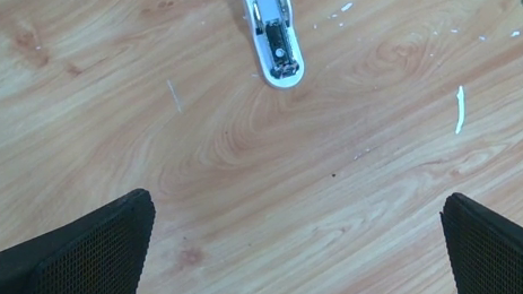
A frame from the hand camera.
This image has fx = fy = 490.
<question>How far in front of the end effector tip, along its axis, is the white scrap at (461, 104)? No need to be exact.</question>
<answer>6 inches</answer>
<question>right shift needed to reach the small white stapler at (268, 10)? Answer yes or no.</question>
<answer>no</answer>
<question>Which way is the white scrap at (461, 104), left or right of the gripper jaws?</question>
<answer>right</answer>
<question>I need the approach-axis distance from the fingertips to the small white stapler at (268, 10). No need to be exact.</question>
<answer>7 inches</answer>
